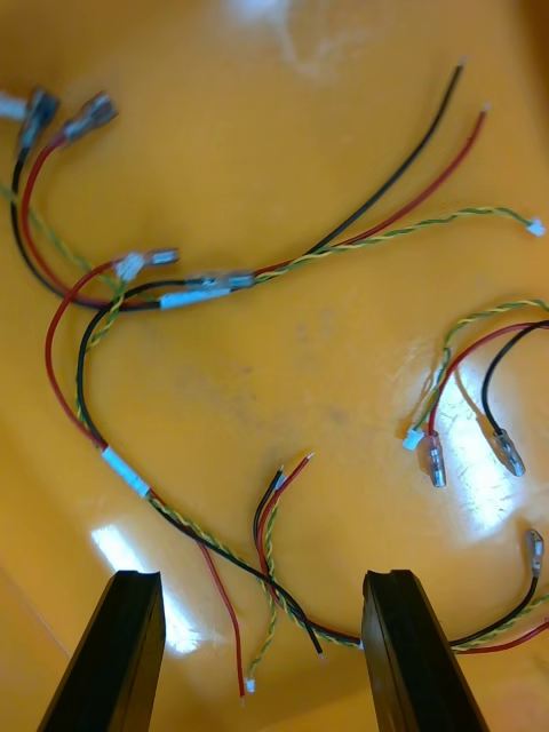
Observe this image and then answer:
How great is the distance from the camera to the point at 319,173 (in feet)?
0.476

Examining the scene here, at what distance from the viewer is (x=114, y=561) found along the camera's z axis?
7.43 inches

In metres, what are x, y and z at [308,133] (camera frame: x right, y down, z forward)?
(0.014, -0.073, 0.142)

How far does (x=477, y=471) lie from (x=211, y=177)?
0.486 feet

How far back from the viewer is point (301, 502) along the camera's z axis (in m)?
0.181

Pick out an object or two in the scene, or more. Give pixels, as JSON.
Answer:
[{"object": "cables", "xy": [189, 299]}]

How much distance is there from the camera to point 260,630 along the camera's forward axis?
0.201 meters

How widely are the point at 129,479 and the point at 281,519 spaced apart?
6.3cm

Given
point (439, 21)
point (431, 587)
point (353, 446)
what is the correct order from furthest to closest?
point (431, 587) > point (353, 446) > point (439, 21)

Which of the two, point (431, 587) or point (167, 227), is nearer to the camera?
point (167, 227)

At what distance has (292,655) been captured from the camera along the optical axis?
20.6 cm

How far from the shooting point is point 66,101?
0.453ft

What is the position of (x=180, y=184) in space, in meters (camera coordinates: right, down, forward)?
(-0.027, -0.059, 0.146)

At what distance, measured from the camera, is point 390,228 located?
0.493 feet

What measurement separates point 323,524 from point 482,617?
3.51 inches

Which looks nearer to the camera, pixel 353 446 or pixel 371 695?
pixel 353 446

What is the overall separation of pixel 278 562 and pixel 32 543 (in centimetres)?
10.3

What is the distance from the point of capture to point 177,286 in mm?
155
